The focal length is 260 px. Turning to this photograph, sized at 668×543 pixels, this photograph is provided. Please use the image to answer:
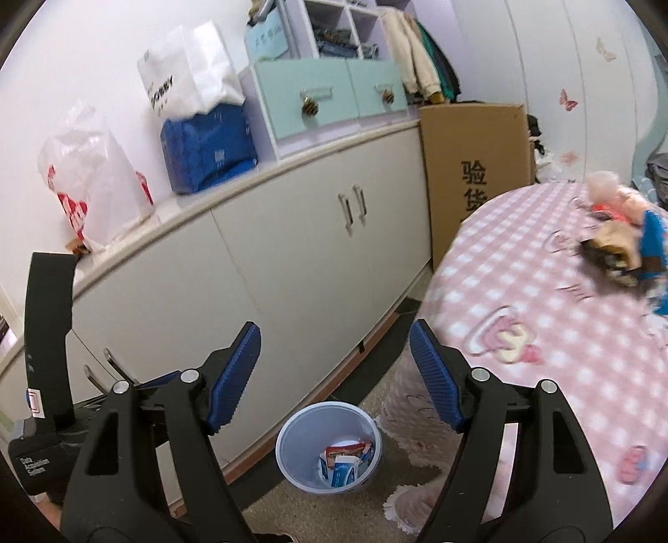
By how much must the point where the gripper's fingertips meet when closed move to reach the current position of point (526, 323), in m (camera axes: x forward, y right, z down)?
(0.008, 0.130, 0.010)

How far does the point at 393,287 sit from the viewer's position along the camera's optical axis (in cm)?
103.6

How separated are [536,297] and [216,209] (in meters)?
0.512

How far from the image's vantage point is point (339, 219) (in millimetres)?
722

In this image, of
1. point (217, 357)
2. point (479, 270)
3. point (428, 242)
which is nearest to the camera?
point (217, 357)

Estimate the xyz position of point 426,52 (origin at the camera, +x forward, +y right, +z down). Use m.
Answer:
(0.867, 0.424, -0.965)

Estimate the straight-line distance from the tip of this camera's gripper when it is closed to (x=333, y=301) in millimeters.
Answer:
654

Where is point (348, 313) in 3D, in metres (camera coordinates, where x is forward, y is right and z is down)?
(0.848, 0.042, 0.189)

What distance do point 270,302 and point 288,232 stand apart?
0.578 ft

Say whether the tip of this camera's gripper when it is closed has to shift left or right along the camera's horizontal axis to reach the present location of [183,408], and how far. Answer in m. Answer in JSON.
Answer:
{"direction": "left", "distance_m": 0.046}

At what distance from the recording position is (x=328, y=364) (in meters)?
0.830

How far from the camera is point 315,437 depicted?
594 mm

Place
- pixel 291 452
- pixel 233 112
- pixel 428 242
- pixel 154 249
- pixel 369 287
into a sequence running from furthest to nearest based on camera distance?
pixel 428 242 > pixel 369 287 > pixel 233 112 > pixel 291 452 > pixel 154 249

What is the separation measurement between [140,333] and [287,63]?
0.766m

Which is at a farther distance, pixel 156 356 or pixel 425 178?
pixel 425 178

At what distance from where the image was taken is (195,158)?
1.762ft

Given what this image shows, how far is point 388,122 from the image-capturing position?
957 mm

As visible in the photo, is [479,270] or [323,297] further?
[323,297]

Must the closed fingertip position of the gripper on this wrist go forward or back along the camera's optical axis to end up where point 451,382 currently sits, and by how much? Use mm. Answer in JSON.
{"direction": "back", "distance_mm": 59}

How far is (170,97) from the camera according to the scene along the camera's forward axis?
0.469 meters

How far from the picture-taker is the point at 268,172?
52.9 cm

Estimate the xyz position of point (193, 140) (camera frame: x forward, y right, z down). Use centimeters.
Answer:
(51.6, -35.0, -28.8)

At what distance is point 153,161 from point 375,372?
1091mm

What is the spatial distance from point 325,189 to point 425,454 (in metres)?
0.673

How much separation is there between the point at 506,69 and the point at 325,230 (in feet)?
4.793

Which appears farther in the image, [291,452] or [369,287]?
[369,287]

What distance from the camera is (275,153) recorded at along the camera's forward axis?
2.133 feet
